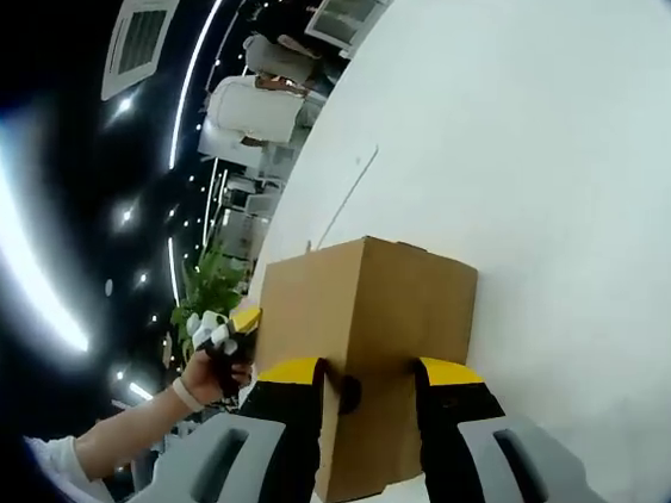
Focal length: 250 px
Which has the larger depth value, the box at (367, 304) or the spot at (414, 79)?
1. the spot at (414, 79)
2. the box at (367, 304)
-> 1.
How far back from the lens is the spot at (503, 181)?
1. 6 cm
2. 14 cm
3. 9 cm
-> 2.
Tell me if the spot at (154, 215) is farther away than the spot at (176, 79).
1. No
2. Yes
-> 2.
